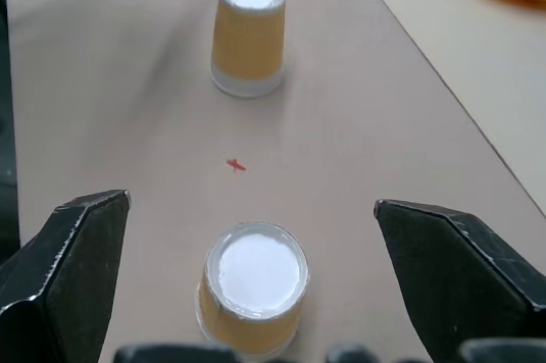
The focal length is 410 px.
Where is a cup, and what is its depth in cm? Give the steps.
Location: (249, 21)
Endpoints: (214, 32), (283, 34)
Size in the image = √((283 - 214)² + (34 - 32)²) = 69 px
Real size ≈ 5.5 cm
Distance from the camera = focal length · real size / size in the image = 410 · 5.5 / 69 = 32.7 cm
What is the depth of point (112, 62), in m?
0.375
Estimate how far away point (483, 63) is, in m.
0.392
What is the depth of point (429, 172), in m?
0.326
